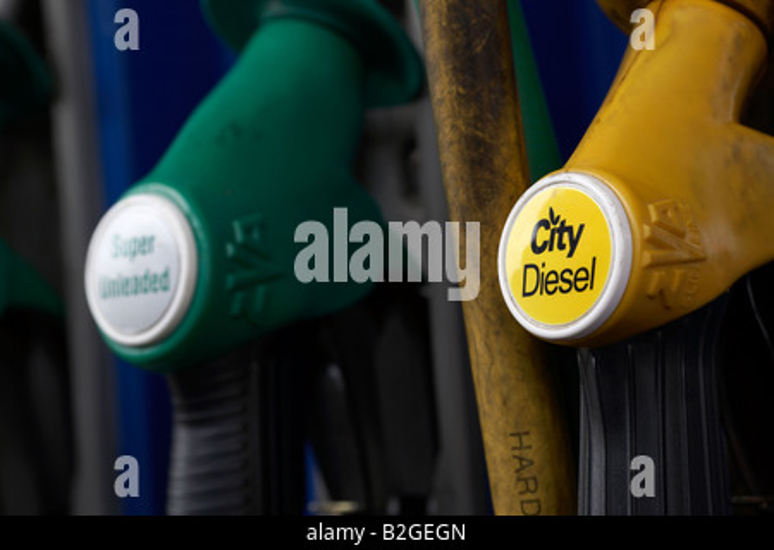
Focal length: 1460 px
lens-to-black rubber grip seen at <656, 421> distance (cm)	50.6
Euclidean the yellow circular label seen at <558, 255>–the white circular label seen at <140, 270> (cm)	18.2
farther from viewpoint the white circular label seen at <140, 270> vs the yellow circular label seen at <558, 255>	white circular label
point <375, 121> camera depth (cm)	67.5
